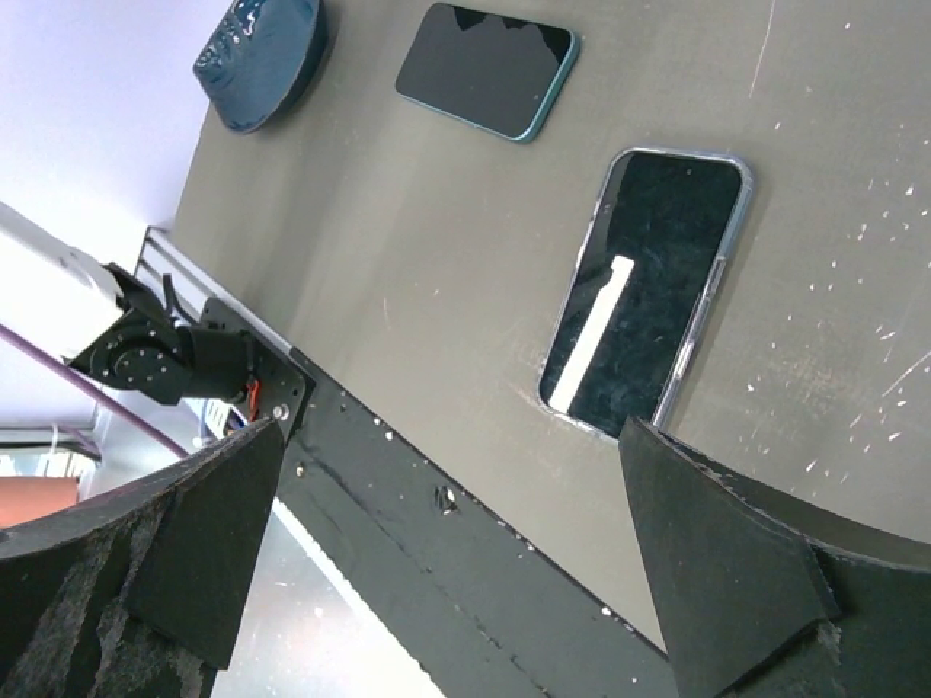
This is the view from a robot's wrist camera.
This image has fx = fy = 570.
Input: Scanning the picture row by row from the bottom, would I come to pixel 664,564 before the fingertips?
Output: Yes.
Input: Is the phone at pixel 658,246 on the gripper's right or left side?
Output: Right.
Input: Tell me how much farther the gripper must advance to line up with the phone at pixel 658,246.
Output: 14.6 cm.
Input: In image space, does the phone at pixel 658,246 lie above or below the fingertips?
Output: Above.
